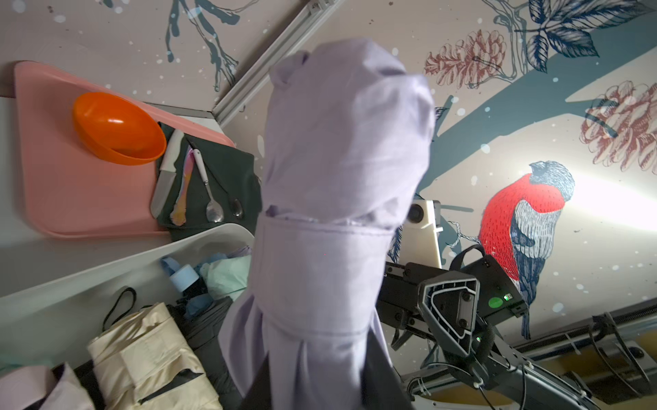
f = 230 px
Of point (x=584, y=50) and point (x=346, y=348), the one farther from the camera is point (x=584, y=50).
The z-distance from the camera to point (x=286, y=382) is 0.06 metres.
Weighing point (x=221, y=273) against point (x=230, y=189) for camera distance, the nearer is point (x=221, y=273).
The direct distance between point (x=286, y=382) and point (x=346, y=348) works out to 0.02 metres.
Along the camera's viewing axis, point (x=593, y=111) is 0.50 metres out.
Along the camera's viewing axis, point (x=526, y=47) is 0.51 metres out.
